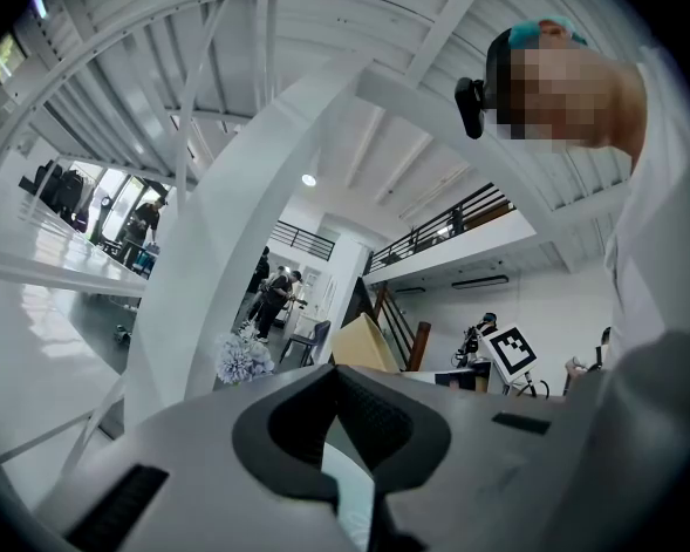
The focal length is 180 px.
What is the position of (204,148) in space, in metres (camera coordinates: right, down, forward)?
(-3.982, -3.728, 3.588)

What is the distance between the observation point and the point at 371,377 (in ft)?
0.289

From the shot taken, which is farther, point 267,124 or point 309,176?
point 309,176

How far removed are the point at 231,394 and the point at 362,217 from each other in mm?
6359

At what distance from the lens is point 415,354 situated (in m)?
2.611

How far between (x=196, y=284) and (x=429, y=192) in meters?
5.987

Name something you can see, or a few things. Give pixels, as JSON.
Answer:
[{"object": "container", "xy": [364, 345]}]

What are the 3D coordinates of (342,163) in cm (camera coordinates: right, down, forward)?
(-4.6, -362.4, 516.7)

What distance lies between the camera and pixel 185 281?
0.352 meters

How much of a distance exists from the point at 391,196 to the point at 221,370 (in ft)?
21.121

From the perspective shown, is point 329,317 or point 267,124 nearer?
point 267,124

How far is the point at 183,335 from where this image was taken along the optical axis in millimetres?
331

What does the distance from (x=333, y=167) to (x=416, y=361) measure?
19.509 ft

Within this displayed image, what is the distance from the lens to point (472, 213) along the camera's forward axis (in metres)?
2.757

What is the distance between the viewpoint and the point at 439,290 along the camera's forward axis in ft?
13.006

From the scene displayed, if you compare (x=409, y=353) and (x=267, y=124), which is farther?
(x=409, y=353)

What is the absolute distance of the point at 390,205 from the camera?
6.082 metres

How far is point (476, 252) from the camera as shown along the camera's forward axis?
7.464ft
